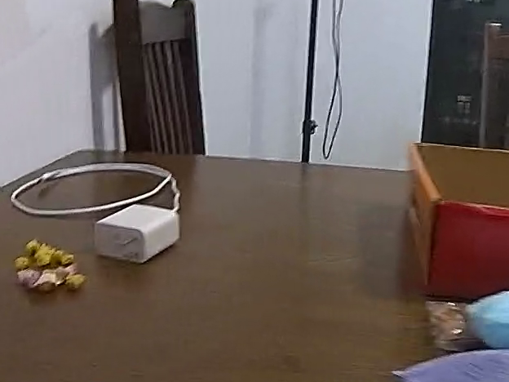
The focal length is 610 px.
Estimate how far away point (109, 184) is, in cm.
67.3
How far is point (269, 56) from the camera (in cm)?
199.1
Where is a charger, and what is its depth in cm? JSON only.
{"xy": [136, 233], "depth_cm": 44.9}
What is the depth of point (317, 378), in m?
0.325
